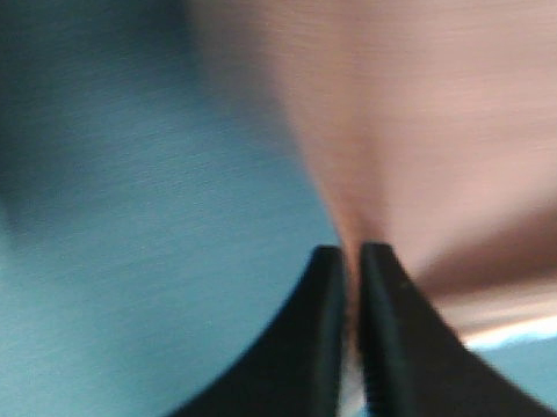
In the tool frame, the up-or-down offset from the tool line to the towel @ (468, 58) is 38 millimeters up.
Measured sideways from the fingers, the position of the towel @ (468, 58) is 32 millimeters to the right.
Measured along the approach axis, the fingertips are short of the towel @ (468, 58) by 48 millimeters.
